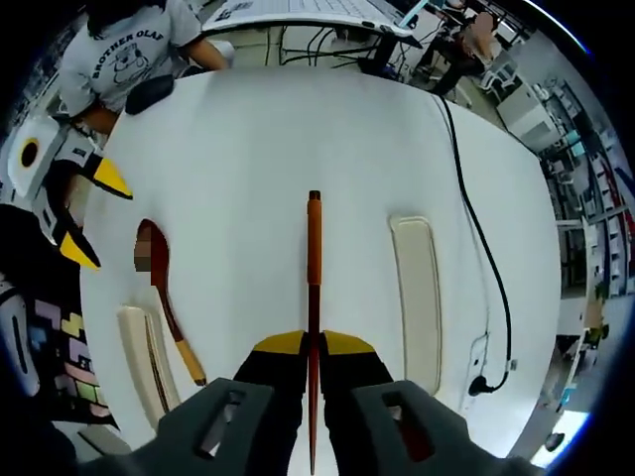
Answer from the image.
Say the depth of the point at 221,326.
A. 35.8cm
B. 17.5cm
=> B
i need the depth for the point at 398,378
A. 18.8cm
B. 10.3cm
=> A
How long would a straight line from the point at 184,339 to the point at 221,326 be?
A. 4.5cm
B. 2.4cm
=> A
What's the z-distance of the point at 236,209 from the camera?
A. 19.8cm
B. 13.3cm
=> A
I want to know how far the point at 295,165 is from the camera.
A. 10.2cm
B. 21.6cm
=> B
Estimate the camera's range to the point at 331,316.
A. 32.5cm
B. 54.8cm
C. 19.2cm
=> C
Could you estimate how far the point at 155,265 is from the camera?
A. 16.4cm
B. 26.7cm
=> A
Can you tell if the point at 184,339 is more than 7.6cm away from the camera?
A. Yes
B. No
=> A
